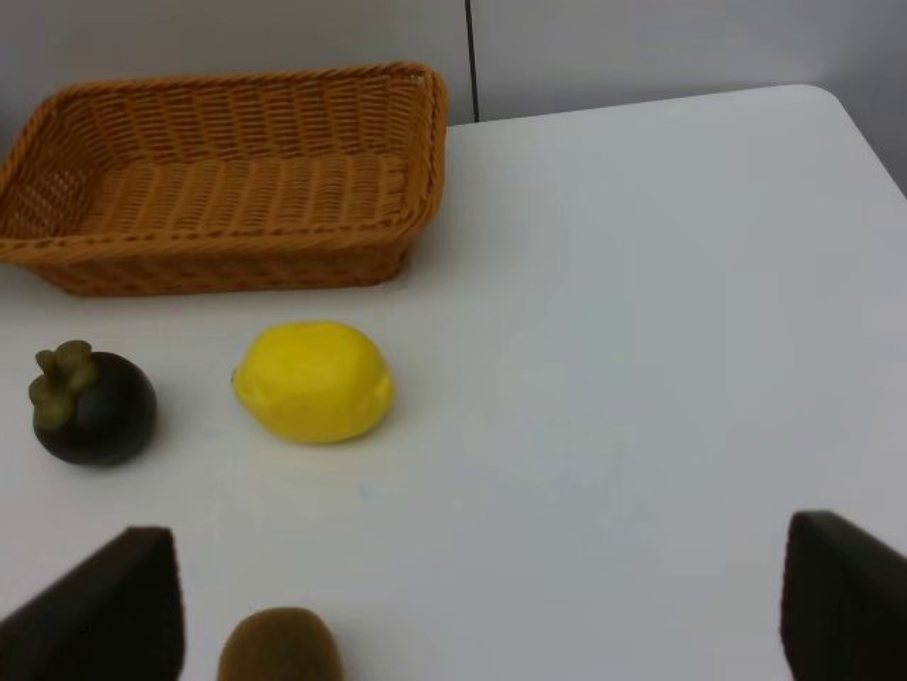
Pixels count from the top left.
> With 12 o'clock as straight ahead, which is closer to the direction of the tan basket at 269,180 for a viewer in front of the camera looking back at it: 3 o'clock or 9 o'clock?
3 o'clock
> Which direction of camera yaw, right or left, would bring the brown kiwi at 281,644 closer to the middle of the image?
left
> Rotating the image by a half turn, which half holds the lemon at 313,379, right or left?
right
